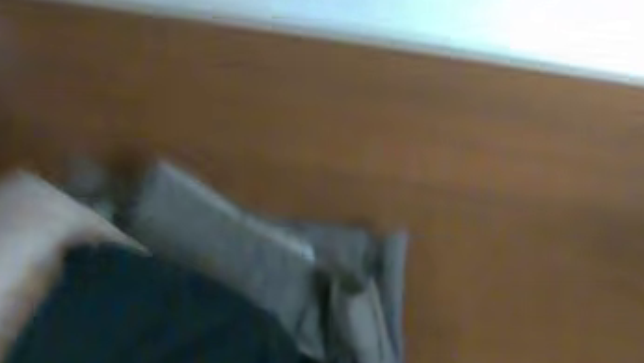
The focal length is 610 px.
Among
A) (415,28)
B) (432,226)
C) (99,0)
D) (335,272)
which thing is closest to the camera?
(335,272)

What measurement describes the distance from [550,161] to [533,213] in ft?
0.186

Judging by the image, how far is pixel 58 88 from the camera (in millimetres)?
565

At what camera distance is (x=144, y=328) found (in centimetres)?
31.3

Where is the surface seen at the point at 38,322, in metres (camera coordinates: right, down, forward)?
(-0.138, 0.070, 0.309)

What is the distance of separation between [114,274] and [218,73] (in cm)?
28.4

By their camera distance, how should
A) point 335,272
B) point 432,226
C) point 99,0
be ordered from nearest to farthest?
point 335,272
point 432,226
point 99,0

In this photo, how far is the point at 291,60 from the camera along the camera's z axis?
57.7 centimetres

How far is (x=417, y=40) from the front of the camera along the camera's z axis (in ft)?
1.892

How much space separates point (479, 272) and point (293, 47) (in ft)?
0.907

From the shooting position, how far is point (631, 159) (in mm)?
507

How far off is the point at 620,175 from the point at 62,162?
46.7 cm

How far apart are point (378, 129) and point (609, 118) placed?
212mm

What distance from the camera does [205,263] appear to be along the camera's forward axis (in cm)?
41.4

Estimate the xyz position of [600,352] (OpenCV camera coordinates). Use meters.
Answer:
(0.205, 0.126, 0.416)

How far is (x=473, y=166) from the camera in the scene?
0.507m

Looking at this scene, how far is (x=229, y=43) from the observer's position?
59.0 centimetres

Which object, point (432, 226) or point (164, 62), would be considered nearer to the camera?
point (432, 226)

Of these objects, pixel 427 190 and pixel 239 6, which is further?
pixel 239 6

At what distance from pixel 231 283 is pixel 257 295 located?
0.062ft

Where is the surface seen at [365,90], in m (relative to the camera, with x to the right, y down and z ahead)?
(0.041, -0.082, 0.556)

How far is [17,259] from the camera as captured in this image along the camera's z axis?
0.349 meters

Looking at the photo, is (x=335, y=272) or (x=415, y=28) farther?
(x=415, y=28)
